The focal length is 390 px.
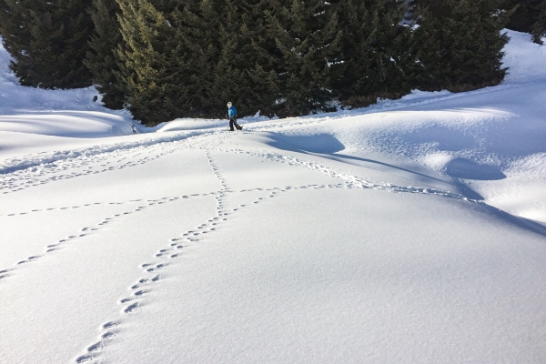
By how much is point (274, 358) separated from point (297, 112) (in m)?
19.5

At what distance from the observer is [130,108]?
79.5ft

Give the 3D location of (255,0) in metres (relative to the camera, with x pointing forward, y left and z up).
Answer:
(21.19, 0.97, 9.97)

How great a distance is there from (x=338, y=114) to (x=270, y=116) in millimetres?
5051

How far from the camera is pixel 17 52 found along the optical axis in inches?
1048

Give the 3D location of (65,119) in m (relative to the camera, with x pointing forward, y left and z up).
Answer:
(18.23, 9.78, 2.95)

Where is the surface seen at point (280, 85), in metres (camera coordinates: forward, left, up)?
(21.12, -0.42, 5.31)

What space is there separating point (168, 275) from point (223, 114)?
66.5 ft

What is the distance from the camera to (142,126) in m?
23.3

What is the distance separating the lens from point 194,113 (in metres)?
23.8

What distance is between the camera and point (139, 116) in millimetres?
23891

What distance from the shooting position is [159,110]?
23.3 m

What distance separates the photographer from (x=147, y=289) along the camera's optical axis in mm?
3232

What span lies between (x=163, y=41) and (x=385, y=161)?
1702 centimetres

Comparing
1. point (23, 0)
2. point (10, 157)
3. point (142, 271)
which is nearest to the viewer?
point (142, 271)

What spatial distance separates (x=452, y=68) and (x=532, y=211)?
18.1m

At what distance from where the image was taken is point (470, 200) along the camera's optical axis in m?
6.83

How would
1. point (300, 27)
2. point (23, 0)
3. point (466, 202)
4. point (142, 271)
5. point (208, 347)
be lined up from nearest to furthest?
1. point (208, 347)
2. point (142, 271)
3. point (466, 202)
4. point (300, 27)
5. point (23, 0)

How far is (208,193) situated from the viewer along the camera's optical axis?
6543 mm

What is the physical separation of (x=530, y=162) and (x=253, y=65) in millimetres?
15326

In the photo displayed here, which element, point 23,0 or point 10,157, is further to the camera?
point 23,0

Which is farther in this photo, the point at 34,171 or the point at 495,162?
the point at 495,162

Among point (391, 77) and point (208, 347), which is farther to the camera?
point (391, 77)
